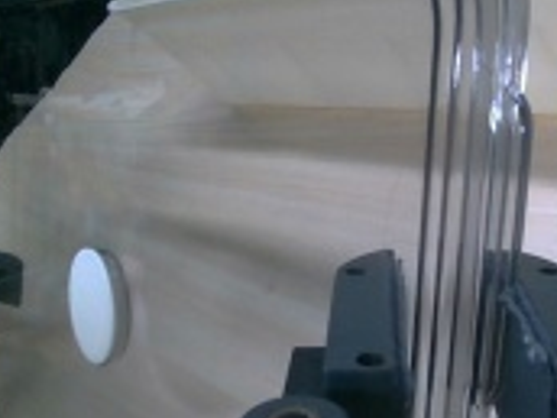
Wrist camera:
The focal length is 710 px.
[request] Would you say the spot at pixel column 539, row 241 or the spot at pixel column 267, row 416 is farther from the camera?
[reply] The spot at pixel column 539, row 241 is farther.
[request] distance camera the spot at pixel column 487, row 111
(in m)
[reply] The camera is 0.086 meters from the spot at pixel column 487, row 111.
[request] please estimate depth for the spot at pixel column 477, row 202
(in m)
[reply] I'd say 0.086 meters.
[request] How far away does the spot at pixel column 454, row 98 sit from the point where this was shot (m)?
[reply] Close to 0.086 meters.
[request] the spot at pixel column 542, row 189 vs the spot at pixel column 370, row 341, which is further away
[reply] The spot at pixel column 542, row 189 is the more distant one.
